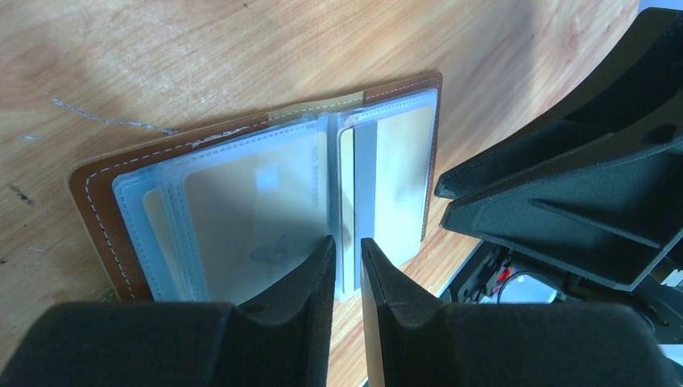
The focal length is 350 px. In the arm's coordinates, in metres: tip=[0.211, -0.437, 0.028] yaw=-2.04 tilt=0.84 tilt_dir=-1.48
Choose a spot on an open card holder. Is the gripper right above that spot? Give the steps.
Open card holder: at (242, 193)
Going straight down, the gripper lands at: (340, 236)
Error right in the picture ≈ -0.040 m
Error up in the picture ≈ 0.032 m
Picture right, in the arm's axes = (cos(yaw), sin(yaw)) = (cos(-2.04), sin(-2.04)) = (-0.452, -0.892)
Picture up, in the arm's axes = (-sin(yaw), cos(yaw)) = (0.892, -0.452)
Move = error right × picture right + error up × picture up = -0.040 × (-0.452, -0.892) + 0.032 × (0.892, -0.452) = (0.047, 0.021) m
New position = tip + move = (0.211, -0.437) + (0.047, 0.021) = (0.258, -0.416) m
Distance to move = √(0.047² + 0.021²) = 0.051 m
Lined up (within 0.02 m)? 0.051 ≥ 0.02, so no
